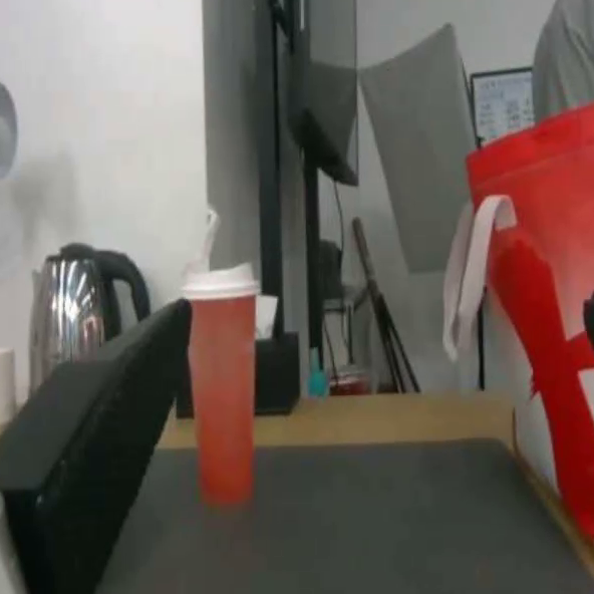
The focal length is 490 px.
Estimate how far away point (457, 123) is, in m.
1.74
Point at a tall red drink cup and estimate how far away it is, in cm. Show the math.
Position in the image: (222, 379)
Edges: (191, 387), (253, 382)
Apparent size = sqrt((253 - 191)^2 + (387 - 382)^2) = 62 px
True size: about 6.6 cm
Depth = focal length * true size / apparent size = 490 * 6.6 / 62 = 52.2 cm
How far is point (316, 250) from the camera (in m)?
1.63
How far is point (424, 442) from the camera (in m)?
0.69
